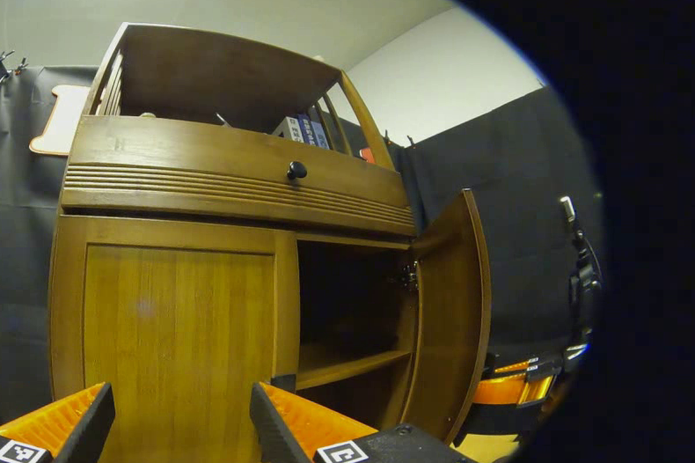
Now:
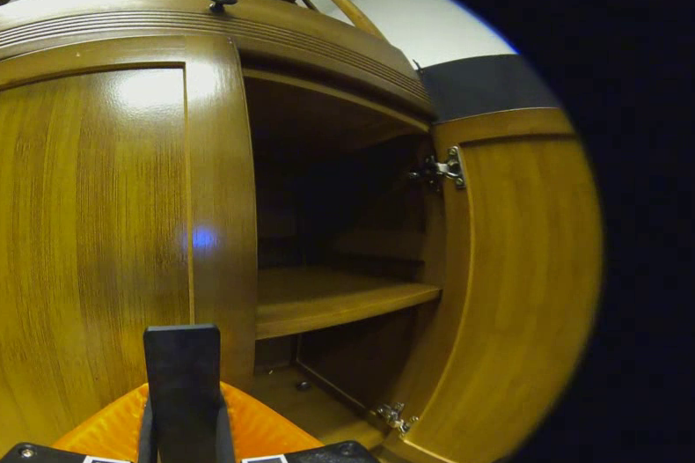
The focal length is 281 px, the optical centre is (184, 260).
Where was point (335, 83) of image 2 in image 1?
[353, 235]
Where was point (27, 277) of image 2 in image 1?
[204, 363]
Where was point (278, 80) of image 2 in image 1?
[322, 240]
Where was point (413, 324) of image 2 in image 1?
[390, 379]
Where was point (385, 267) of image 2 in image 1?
[372, 340]
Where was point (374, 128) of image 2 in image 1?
[370, 251]
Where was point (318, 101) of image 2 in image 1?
[340, 245]
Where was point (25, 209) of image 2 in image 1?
[204, 327]
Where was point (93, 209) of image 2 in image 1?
[240, 329]
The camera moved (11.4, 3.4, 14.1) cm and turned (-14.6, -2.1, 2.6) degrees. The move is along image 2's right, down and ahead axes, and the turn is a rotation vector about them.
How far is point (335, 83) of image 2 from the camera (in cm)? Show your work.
Match in image 1: (353, 235)
Lens distortion: too large to triangulate
Estimated depth ~ 16.1 cm
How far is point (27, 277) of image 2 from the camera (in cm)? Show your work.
Match in image 1: (204, 363)
Lens distortion: too large to triangulate
Estimated depth ~ 13.0 cm
